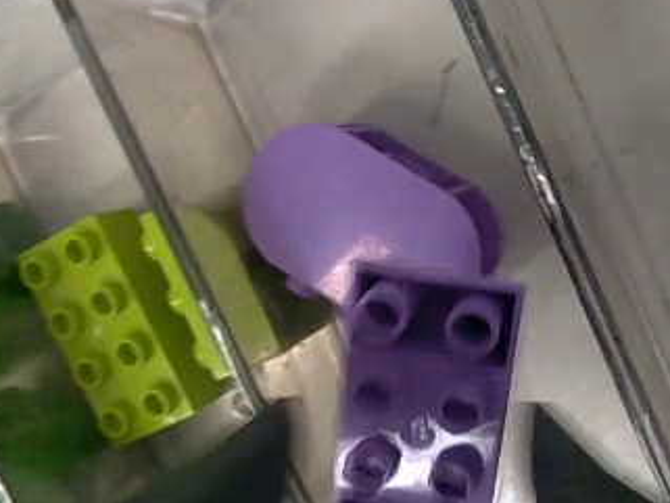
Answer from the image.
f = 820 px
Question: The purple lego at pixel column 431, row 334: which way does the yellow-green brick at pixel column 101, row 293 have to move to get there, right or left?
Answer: right

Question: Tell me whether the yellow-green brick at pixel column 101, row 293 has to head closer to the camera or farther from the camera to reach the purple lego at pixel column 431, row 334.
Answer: closer

